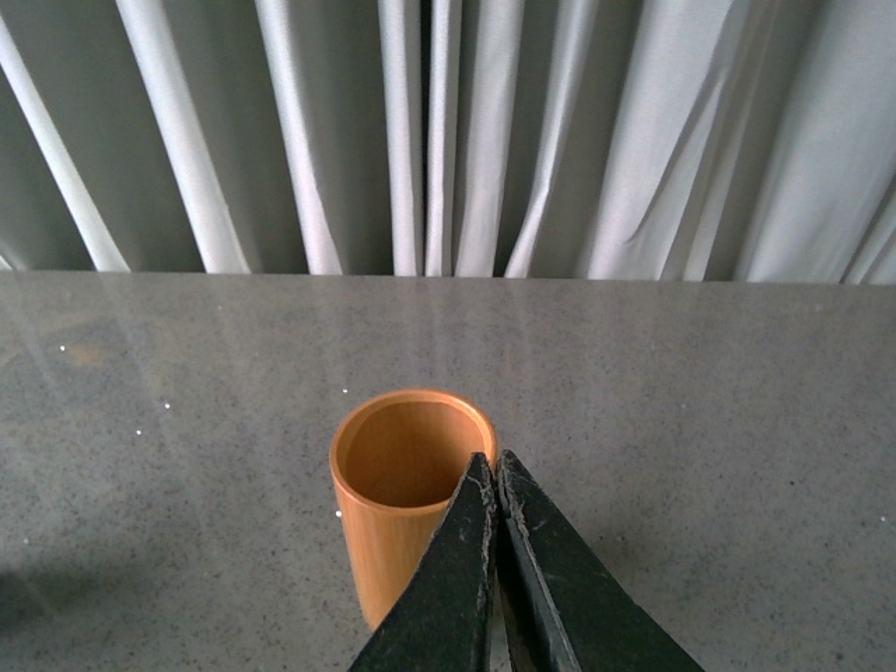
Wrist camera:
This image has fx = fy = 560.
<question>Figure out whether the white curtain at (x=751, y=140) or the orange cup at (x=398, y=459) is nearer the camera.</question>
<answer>The orange cup</answer>
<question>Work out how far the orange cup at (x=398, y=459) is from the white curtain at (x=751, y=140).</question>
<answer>0.497 m</answer>
